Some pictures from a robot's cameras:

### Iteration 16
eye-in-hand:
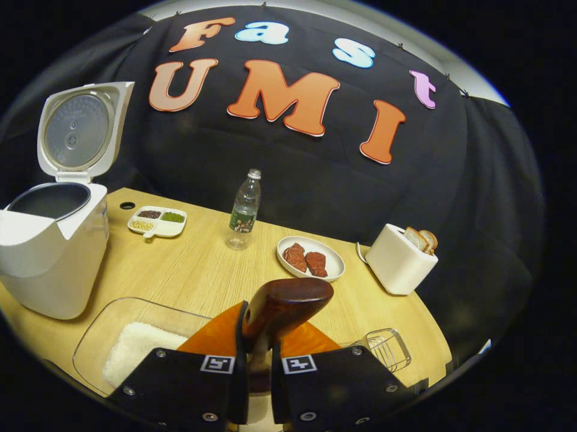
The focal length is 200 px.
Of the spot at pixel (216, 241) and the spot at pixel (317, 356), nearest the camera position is the spot at pixel (317, 356).
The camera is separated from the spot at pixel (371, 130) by 63.3 cm.
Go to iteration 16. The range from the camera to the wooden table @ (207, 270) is 36.5 cm.

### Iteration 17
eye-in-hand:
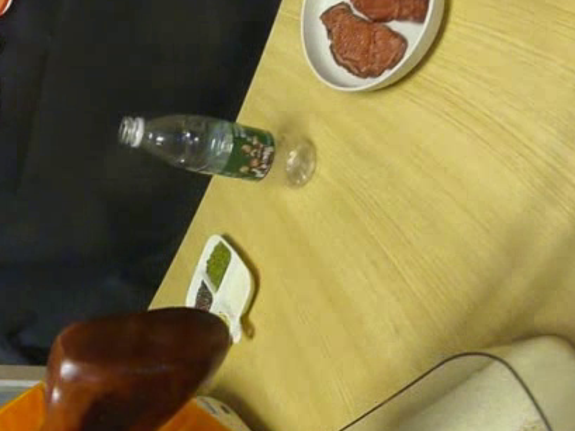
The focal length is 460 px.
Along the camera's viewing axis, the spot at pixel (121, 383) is 7.1 cm out.
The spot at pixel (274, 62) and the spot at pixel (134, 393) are 60.8 cm apart.

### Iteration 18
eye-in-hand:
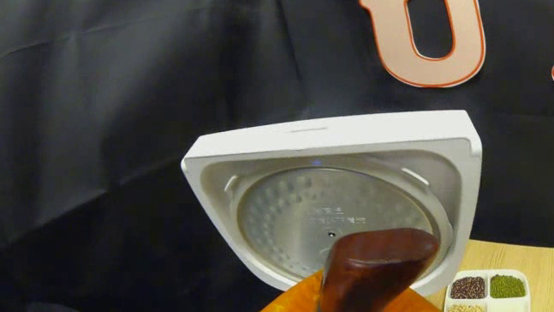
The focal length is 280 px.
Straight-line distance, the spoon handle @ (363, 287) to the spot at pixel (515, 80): 56.3 cm.
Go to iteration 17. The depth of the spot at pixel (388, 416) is 36.8 cm.
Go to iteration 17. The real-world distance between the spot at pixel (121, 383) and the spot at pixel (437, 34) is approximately 40.8 cm.
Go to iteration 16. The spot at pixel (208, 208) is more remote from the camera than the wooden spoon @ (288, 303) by 58.8 cm.
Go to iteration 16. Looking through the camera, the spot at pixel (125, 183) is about 61.8 cm away.
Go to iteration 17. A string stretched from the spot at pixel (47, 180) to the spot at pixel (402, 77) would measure 59.9 cm.
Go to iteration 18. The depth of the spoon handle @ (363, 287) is 7.2 cm.
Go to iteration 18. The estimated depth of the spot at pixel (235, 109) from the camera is 80.9 cm.
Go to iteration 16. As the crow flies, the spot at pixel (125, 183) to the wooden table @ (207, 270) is 67.1 cm.
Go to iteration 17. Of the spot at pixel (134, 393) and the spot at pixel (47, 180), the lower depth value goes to the spot at pixel (134, 393).
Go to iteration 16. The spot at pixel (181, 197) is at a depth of 69.0 cm.
